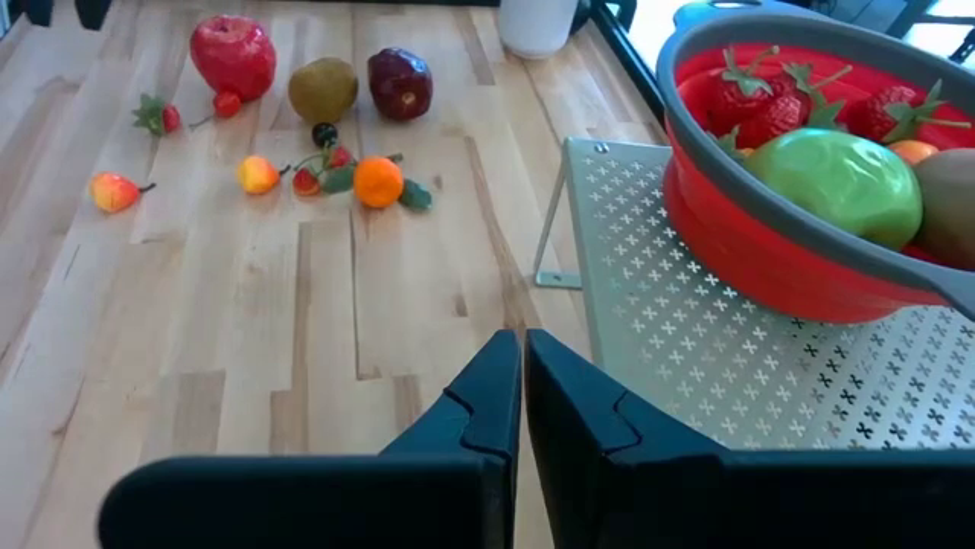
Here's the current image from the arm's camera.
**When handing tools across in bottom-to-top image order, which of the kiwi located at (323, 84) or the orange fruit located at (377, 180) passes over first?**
the orange fruit

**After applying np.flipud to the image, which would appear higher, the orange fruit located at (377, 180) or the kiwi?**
the orange fruit

